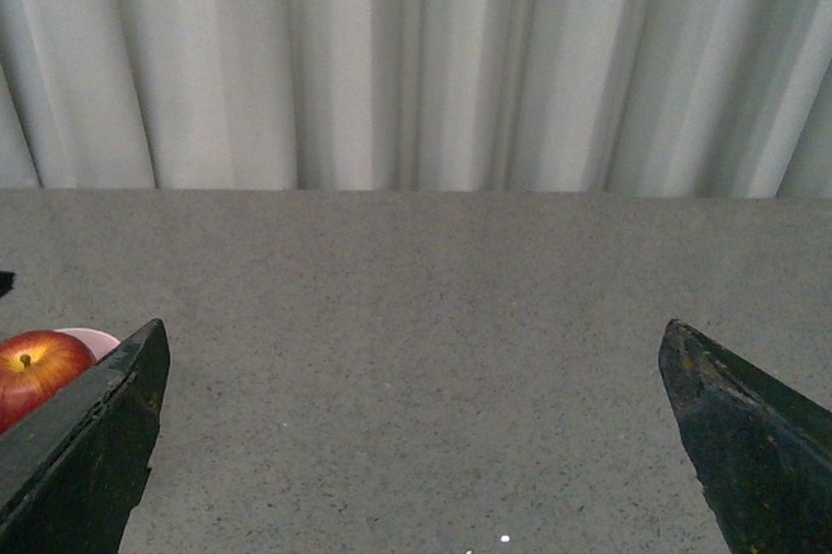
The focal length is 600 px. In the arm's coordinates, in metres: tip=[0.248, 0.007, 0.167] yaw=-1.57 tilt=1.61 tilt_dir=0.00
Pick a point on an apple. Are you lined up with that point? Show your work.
Apple: at (26, 377)
Spot straight below the gripper: below the image
Error right in the image ≈ -0.214 m
Error up in the image ≈ 0.193 m
Image right, in the arm's axes = (cos(yaw), sin(yaw)) = (cos(-1.57), sin(-1.57)) = (0.001, -1.000)
Image up, in the arm's axes = (-sin(yaw), cos(yaw)) = (1.000, 0.001)
Move = error right · image right + error up · image up = -0.214 · (0.001, -1.000) + 0.193 · (1.000, 0.001) = (0.193, 0.214) m
Target = tip + move = (0.248, 0.007) + (0.193, 0.214) = (0.441, 0.221) m
Distance to move = √(0.193² + 0.214²) = 0.288 m
Lined up (within 0.02 m)? 0.288 ≥ 0.02, so no
